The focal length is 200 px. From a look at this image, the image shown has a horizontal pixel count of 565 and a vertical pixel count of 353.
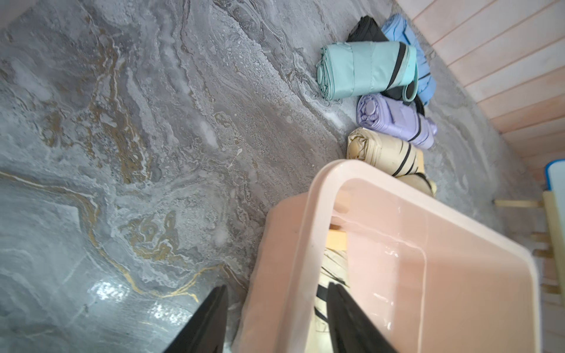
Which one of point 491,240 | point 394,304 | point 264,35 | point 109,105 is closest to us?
point 491,240

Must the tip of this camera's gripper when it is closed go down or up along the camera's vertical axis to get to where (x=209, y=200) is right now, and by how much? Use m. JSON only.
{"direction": "up", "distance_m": 0.029}

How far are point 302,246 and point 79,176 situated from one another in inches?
8.47

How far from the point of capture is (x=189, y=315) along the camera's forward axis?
0.674 ft

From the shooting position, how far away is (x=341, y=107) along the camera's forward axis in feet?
1.05

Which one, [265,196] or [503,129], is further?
[503,129]

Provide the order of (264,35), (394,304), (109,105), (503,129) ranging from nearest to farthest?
1. (109,105)
2. (264,35)
3. (394,304)
4. (503,129)

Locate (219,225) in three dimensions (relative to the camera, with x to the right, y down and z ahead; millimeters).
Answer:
(-67, 48, 227)

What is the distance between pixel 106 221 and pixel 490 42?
739 millimetres

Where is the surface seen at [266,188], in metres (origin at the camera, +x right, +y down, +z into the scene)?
(-0.015, 0.010, 0.254)

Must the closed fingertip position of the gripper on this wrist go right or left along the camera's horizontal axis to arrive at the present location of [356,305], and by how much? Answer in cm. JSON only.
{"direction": "right", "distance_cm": 3.0}

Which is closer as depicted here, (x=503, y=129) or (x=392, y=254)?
(x=392, y=254)

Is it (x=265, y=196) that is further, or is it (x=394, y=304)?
(x=394, y=304)

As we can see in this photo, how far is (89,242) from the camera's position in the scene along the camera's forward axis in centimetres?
18.1

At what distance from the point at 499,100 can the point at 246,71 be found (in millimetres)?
657

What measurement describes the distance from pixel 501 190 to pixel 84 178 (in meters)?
0.81

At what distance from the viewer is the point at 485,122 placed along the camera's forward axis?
0.50 metres

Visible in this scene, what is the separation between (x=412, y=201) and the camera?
0.14 meters

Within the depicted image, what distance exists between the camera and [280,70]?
28.2 cm

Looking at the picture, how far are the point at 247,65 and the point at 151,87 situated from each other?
12.0 centimetres

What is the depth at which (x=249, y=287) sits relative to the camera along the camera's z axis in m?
0.23

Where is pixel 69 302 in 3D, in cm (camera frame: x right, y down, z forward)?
(-18.2, 9.9, 17.2)

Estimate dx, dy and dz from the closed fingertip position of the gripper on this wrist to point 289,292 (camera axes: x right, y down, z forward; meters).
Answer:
(0.006, 0.002, 0.004)

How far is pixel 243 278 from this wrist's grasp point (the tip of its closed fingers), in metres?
0.15

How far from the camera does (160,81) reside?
8.67 inches

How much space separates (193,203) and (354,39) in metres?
0.33

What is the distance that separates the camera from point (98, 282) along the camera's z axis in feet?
0.59
